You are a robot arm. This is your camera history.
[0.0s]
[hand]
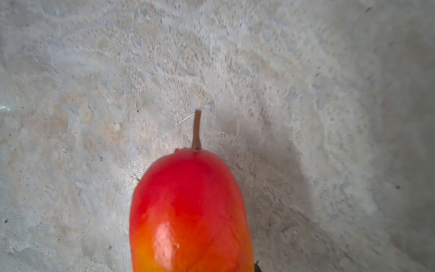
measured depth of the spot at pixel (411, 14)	12.3 centimeters
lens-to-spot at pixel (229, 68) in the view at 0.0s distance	13.3 centimeters
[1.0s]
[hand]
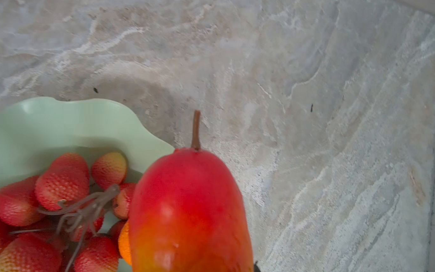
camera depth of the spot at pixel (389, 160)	32.3 centimeters
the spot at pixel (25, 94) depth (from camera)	23.9 centimeters
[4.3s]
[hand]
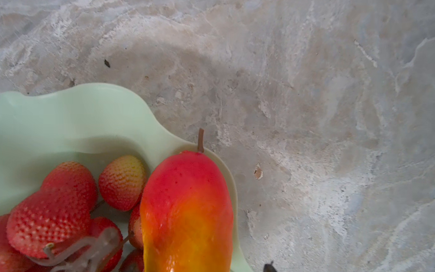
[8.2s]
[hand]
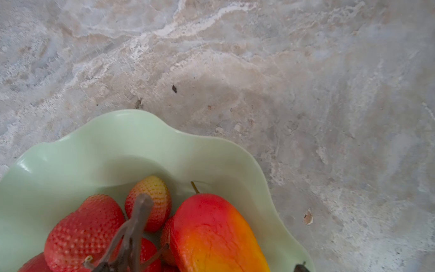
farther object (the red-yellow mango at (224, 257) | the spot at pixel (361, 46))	The spot at pixel (361, 46)
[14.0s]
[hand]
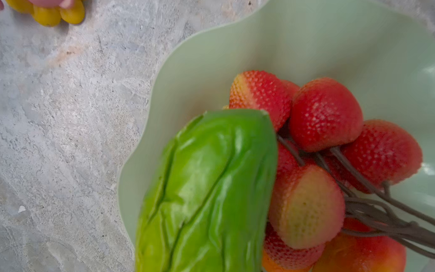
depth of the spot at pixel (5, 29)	15.3 centimeters
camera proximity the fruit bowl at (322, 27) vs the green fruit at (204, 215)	The green fruit
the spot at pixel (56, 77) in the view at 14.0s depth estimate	16.2 centimeters
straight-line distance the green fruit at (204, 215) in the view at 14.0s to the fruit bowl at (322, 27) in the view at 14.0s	13.2 centimeters
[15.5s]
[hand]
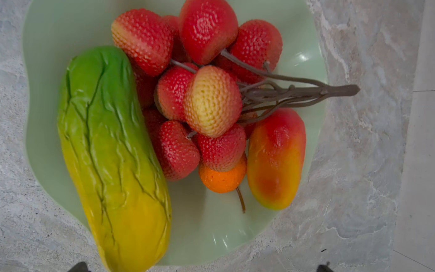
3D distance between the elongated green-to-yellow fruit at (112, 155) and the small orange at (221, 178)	9.0 centimeters
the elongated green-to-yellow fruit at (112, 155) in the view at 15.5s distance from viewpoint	10.1 centimeters
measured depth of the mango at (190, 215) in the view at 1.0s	6.3 centimeters
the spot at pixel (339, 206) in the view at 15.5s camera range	34.5 centimeters
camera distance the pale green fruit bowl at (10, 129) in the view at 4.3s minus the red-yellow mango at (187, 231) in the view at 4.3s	2.9 centimeters
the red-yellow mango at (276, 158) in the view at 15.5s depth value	16.2 centimeters
